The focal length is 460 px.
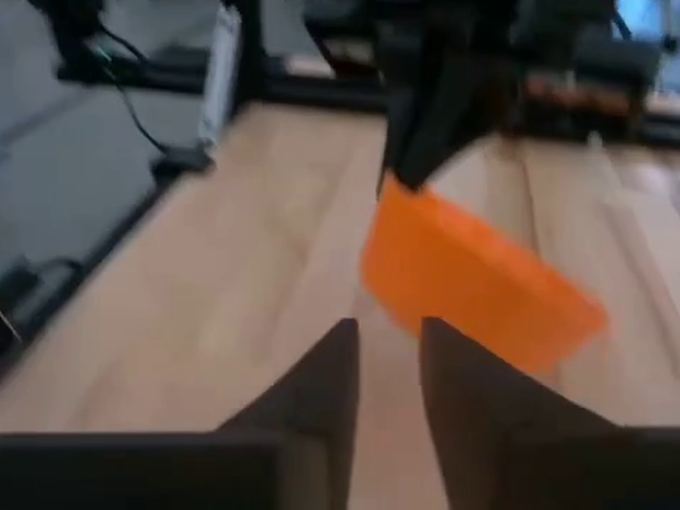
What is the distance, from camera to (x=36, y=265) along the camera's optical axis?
1.032 ft

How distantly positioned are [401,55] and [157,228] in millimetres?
256

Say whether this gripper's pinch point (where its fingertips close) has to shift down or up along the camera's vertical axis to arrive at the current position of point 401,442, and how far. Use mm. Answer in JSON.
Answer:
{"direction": "down", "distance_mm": 82}

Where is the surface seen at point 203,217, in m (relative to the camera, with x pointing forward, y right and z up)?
(0.400, -0.117, 0.032)

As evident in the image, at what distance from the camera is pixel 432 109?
0.720 ft

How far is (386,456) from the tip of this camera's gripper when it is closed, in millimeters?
158

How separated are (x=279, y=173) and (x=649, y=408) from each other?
353 mm

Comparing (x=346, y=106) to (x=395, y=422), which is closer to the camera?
(x=395, y=422)

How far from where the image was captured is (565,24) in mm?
188

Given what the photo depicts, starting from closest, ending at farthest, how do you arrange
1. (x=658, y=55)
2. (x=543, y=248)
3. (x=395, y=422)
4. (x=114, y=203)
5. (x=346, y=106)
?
(x=658, y=55), (x=395, y=422), (x=543, y=248), (x=114, y=203), (x=346, y=106)

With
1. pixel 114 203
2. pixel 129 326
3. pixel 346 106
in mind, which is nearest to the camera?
pixel 129 326

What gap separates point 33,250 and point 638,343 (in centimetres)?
44.4

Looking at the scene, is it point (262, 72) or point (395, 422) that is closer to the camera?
point (395, 422)

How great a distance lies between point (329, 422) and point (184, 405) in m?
0.228

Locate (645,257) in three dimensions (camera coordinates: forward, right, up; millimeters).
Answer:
(366, 247, -2)

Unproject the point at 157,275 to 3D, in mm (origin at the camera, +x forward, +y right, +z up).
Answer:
(345, -135, -15)

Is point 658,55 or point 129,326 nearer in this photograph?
point 658,55

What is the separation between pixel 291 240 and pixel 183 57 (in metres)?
0.396

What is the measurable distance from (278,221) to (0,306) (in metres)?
0.202

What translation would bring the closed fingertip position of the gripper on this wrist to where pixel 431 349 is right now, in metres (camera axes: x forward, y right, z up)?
(-0.013, 0.006, 0.000)

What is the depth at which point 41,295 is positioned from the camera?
1.027ft

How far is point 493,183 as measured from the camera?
0.449m

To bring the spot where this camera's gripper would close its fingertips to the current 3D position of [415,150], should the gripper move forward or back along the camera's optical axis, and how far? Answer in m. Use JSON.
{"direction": "forward", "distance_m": 0.114}

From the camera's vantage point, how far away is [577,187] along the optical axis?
0.443m

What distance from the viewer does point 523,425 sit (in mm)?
60

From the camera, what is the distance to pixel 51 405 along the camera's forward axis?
0.859ft

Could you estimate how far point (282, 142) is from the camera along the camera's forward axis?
50.8 cm
